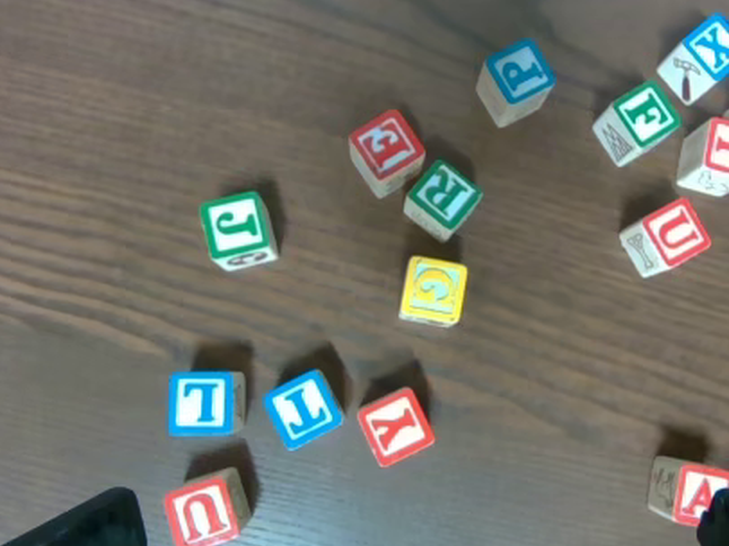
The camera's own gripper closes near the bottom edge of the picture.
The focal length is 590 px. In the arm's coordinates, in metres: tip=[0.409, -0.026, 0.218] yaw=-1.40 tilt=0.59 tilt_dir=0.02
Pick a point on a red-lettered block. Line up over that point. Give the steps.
Red-lettered block: at (395, 424)
Going straight down, the gripper lands at: (374, 435)
Gap right in the picture ≈ 0.010 m
Gap up in the picture ≈ 0.005 m
Picture right, in the arm's axes = (cos(yaw), sin(yaw)) = (cos(-1.40), sin(-1.40)) = (0.170, -0.985)
Picture up, in the arm's axes = (-sin(yaw), cos(yaw)) = (0.985, 0.170)
Move = gap right * picture right + gap up * picture up = 0.010 * (0.170, -0.985) + 0.005 * (0.985, 0.170) = (0.007, -0.009) m
New position = tip + move = (0.409, -0.026) + (0.007, -0.009) = (0.416, -0.035) m
Length of the move = sqrt(0.007^2 + (-0.009)^2) = 0.011 m
Already lined up (within 0.02 m)? 0.011 < 0.02, so yes
